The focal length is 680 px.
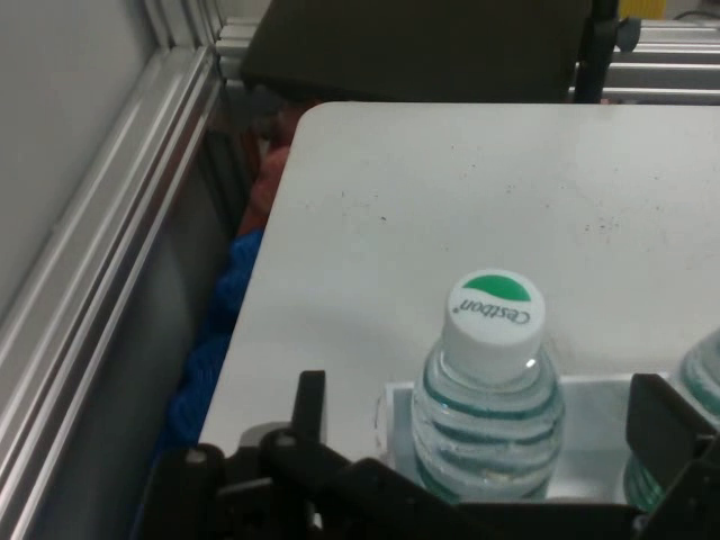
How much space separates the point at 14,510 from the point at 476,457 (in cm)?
36.1

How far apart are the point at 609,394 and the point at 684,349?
118mm

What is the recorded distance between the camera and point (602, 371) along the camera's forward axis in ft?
1.34

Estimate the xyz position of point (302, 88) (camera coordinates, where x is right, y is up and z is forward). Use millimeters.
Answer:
(-57, 177, 666)

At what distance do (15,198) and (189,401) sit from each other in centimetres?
23.6

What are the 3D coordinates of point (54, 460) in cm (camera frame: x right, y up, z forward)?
(-22.3, -14.0, 50.2)

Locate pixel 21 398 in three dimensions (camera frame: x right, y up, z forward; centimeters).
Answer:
(-24.2, -9.3, 49.2)

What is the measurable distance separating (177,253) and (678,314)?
0.59 metres

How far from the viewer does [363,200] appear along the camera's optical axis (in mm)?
523

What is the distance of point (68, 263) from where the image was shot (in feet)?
1.88

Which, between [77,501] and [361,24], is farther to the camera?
[361,24]

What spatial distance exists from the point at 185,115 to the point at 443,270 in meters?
0.37

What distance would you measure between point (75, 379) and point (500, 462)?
1.282ft

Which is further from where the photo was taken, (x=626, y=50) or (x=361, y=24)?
(x=361, y=24)

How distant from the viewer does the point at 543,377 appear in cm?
23.9

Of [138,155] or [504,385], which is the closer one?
[504,385]

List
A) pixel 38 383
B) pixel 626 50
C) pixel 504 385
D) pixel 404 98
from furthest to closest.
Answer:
pixel 404 98
pixel 626 50
pixel 38 383
pixel 504 385

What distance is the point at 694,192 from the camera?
0.49m

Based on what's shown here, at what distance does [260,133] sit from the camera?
3.085ft

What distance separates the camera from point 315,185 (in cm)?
54.0

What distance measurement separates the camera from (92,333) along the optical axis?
55.0cm

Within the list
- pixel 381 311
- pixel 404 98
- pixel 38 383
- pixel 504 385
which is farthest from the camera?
pixel 404 98

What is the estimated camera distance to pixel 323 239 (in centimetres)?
50.1
